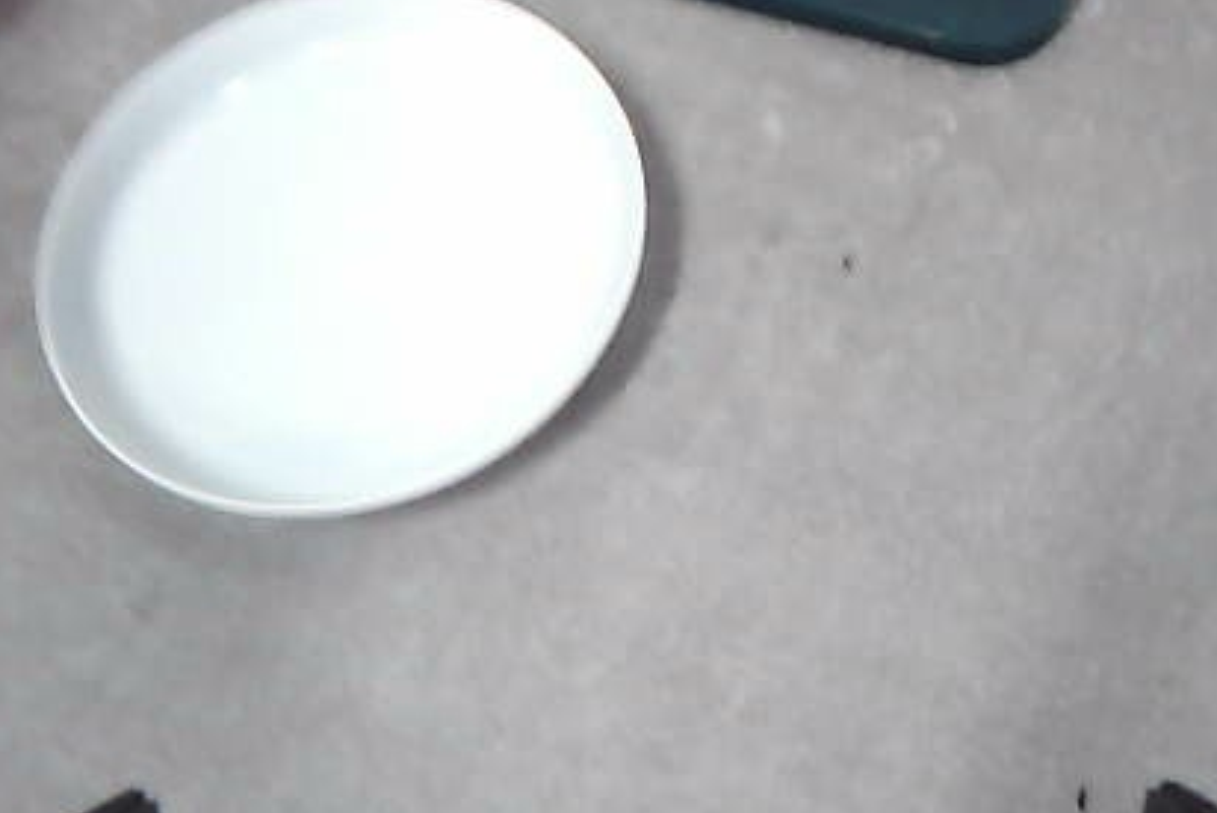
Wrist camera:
Query: depth of the white plate seen at (341, 255)
Result: 0.415 metres
Query: the white plate seen at (341, 255) how wide
Result: 0.187 metres
